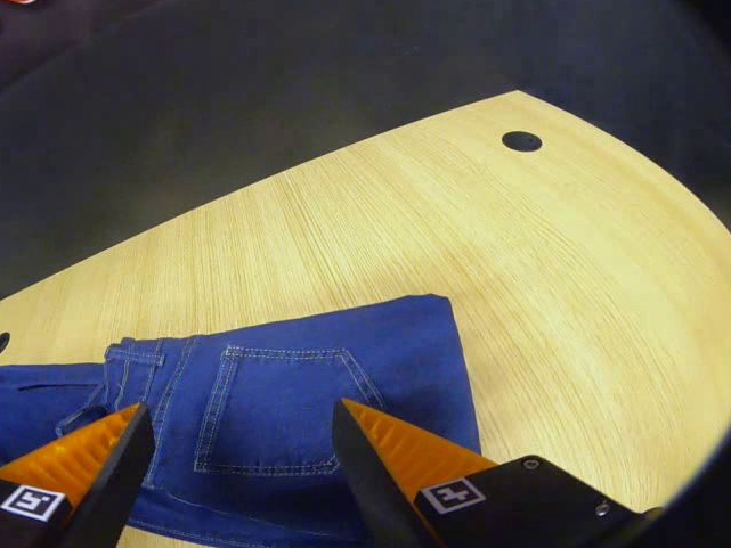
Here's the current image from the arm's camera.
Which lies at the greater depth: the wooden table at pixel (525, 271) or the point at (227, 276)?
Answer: The point at (227, 276) is farther.
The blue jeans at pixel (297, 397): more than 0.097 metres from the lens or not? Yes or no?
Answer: yes
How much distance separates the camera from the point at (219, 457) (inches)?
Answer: Looks like 7.5 inches.
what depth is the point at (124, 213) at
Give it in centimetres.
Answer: 40.1 centimetres.
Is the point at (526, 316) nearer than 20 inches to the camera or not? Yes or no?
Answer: yes
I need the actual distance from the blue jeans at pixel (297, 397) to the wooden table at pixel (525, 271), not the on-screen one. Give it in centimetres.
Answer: I get 21.0 centimetres.
